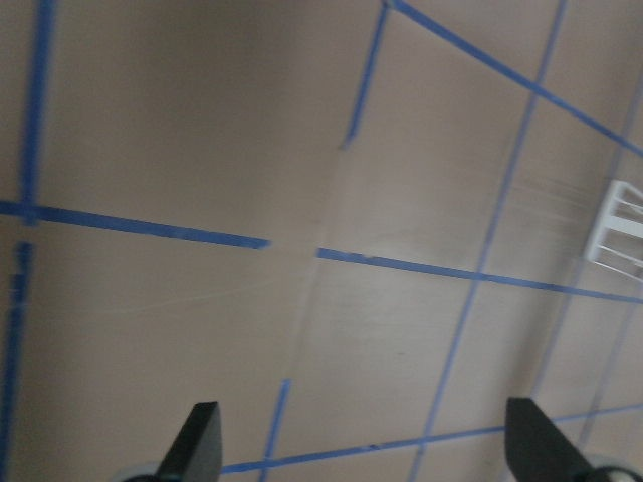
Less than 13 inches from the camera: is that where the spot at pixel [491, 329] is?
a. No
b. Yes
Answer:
a
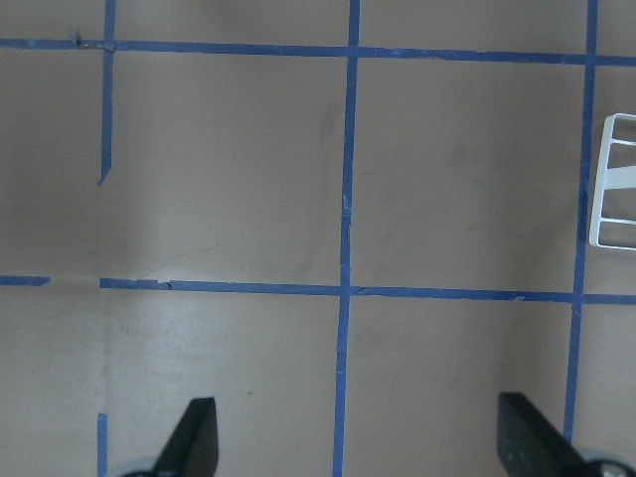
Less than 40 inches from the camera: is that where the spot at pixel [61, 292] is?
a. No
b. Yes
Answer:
b
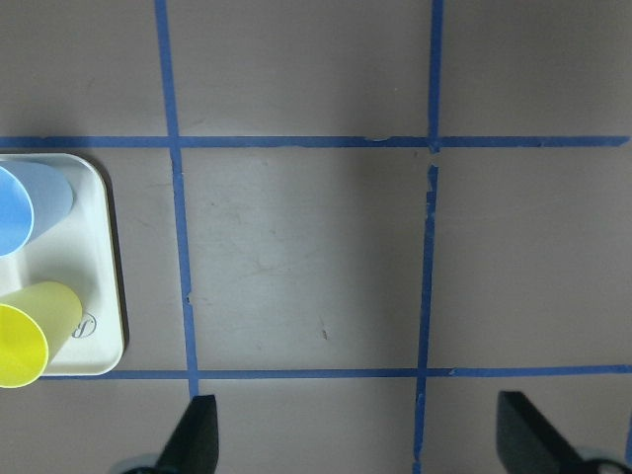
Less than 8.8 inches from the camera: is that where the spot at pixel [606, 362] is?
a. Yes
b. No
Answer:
b
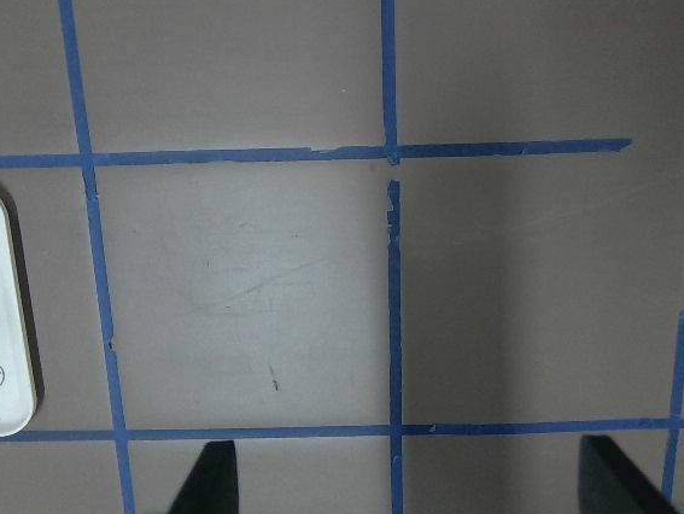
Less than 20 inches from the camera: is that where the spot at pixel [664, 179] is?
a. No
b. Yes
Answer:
b
